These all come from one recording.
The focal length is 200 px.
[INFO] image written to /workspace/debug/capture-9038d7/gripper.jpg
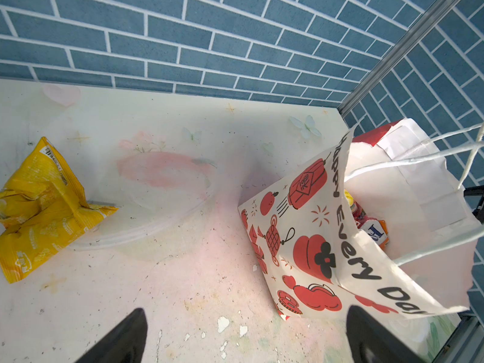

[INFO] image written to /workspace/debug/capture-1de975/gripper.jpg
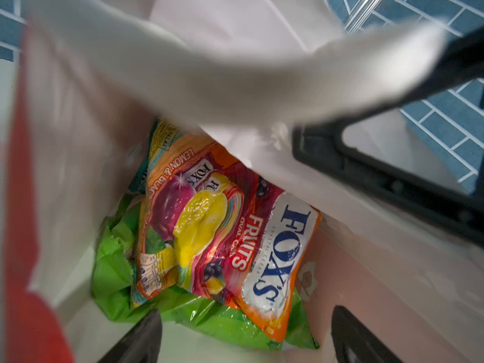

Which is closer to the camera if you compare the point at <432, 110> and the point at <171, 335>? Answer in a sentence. The closer one is the point at <171, 335>.
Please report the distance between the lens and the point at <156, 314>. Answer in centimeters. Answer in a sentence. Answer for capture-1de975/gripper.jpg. I'd estimate 8.5 cm.
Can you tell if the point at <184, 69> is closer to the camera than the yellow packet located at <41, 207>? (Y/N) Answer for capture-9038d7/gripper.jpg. N
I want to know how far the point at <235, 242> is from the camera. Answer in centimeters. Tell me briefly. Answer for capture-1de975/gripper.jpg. Looks like 13.3 cm.
